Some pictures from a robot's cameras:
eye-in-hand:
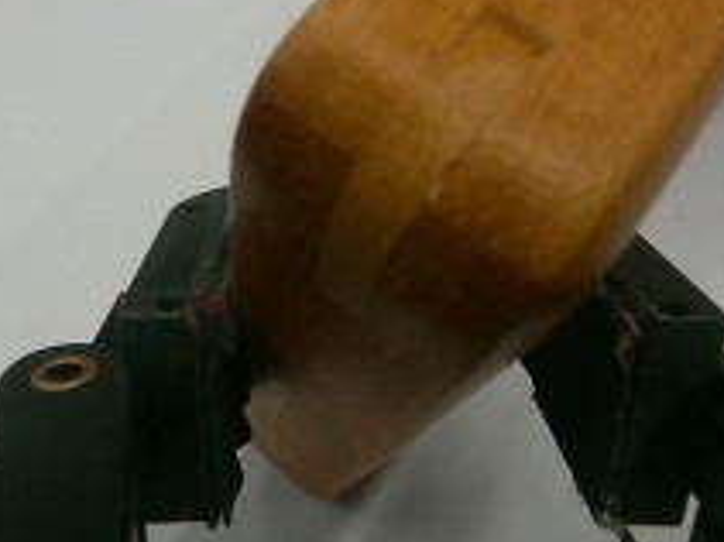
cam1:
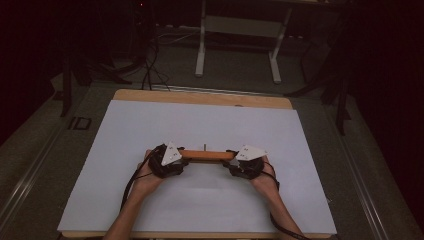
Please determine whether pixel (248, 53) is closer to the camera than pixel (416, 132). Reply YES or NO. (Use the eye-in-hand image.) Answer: NO
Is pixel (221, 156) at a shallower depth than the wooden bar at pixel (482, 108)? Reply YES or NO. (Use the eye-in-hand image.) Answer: NO
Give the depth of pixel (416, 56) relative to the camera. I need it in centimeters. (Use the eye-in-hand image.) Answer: 5.2
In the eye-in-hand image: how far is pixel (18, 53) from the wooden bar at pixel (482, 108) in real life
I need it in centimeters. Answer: 25.6
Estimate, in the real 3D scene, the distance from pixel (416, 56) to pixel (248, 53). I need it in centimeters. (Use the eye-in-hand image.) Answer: 19.2
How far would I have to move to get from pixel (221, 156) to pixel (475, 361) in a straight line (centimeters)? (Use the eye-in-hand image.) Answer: 15.9
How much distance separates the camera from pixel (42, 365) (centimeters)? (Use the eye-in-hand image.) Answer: 7.1
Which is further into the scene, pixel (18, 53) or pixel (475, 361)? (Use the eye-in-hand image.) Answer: pixel (18, 53)
